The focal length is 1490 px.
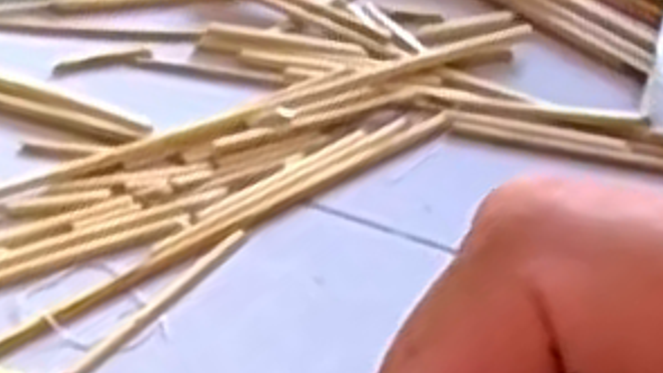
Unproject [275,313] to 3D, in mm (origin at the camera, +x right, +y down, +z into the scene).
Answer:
(-34, 77, 916)

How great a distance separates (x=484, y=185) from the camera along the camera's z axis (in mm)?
957

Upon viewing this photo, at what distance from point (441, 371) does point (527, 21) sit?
89.8 centimetres

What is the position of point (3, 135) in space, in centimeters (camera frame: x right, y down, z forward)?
(-22.1, -3.4, 99.9)

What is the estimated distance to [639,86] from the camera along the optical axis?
1.018 meters

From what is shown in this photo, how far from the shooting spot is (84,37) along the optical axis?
105.0 centimetres

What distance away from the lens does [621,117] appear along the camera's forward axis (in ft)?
3.257

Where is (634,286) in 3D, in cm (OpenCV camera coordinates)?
(3.4, 1.1, 16.7)

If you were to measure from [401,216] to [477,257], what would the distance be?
0.769 meters

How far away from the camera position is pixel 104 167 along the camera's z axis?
979mm

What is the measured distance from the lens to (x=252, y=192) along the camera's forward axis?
960 millimetres

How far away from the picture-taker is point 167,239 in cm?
94.6

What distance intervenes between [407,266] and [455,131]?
119 millimetres

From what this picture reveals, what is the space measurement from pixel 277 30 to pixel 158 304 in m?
0.234

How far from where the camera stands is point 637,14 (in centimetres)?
104.4

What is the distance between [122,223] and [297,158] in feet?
0.397

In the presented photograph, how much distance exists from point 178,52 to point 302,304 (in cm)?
22.3

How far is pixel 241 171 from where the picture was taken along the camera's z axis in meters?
0.969
